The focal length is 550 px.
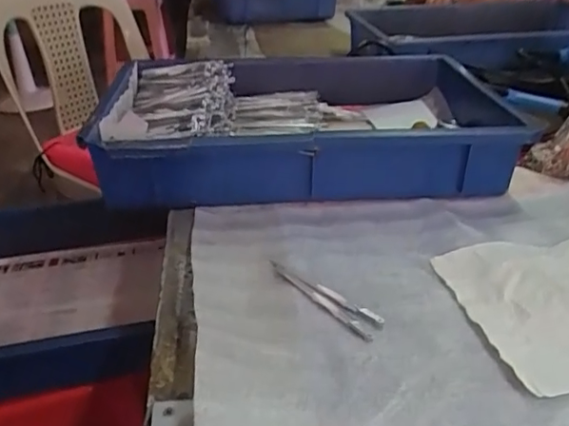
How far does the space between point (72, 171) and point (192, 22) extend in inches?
19.99

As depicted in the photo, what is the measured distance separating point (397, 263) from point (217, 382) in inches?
7.65

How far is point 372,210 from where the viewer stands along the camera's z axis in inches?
20.95

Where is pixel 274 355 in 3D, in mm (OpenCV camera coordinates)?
(-6, 92, 358)

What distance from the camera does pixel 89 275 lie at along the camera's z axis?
2.381 feet

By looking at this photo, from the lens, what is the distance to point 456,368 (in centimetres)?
35.5

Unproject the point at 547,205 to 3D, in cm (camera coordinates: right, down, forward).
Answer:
(25.0, -0.7, 52.6)

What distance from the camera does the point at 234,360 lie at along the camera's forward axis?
346mm

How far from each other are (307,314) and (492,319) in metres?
0.13

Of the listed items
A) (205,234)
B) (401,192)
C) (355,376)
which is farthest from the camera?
(401,192)

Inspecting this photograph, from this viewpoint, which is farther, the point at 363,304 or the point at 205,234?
the point at 205,234

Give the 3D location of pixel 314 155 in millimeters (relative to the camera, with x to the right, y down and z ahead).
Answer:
(27, -52, 501)

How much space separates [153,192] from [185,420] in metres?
0.25

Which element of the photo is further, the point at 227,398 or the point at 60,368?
the point at 60,368

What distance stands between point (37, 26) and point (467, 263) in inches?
48.54

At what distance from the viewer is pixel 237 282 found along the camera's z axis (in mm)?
435

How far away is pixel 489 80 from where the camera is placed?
0.82m

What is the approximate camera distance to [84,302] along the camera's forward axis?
0.66m

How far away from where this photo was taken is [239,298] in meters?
0.42

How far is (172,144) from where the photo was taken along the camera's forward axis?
1.626ft

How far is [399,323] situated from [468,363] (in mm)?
54

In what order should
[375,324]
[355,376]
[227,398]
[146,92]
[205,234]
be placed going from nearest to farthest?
[227,398]
[355,376]
[375,324]
[205,234]
[146,92]

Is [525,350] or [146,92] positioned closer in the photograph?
[525,350]
